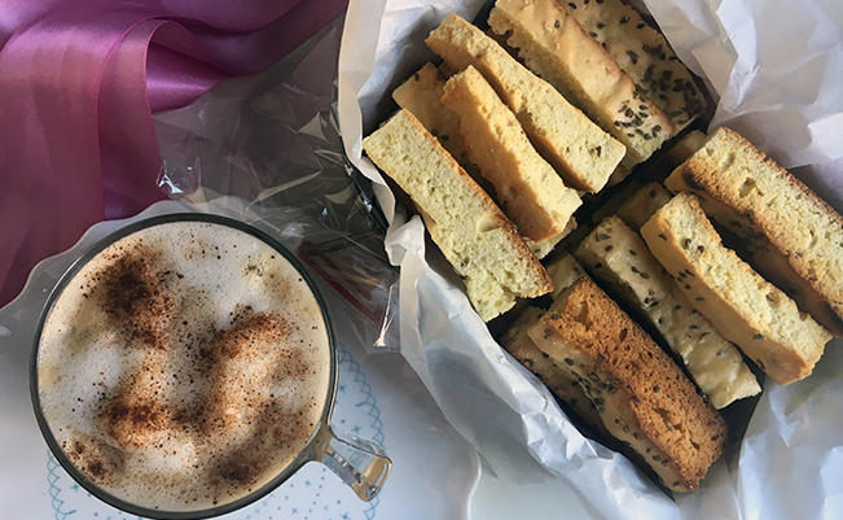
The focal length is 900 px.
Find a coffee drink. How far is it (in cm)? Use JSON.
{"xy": [184, 366], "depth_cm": 26.6}
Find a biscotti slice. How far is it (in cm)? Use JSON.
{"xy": [459, 215], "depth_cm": 27.6}
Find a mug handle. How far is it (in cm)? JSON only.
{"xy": [352, 460], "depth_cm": 28.2}
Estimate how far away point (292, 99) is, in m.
0.331
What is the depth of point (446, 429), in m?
0.325
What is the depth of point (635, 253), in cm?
29.6
